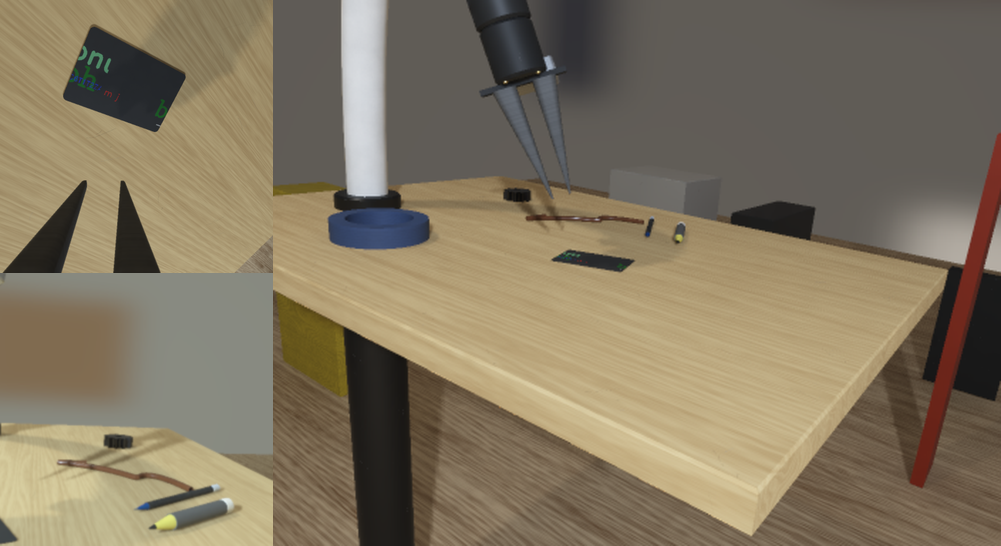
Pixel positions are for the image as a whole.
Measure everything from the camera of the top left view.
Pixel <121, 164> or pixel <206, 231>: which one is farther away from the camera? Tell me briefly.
Pixel <206, 231>, I'd say.

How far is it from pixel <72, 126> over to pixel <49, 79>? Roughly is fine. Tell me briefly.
They're about 4 centimeters apart.

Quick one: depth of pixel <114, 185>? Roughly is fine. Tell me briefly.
Roughly 24 centimeters.

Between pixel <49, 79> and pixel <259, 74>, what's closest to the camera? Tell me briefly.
Pixel <49, 79> is in front.

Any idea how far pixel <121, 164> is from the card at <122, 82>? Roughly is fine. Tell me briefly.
The distance is about 7 centimeters.

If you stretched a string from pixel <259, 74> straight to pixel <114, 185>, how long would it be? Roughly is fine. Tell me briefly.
Looks like 17 centimeters.

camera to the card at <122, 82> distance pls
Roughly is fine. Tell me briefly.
Approximately 20 centimeters.

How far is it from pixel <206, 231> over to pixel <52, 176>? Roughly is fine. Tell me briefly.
I get 20 centimeters.

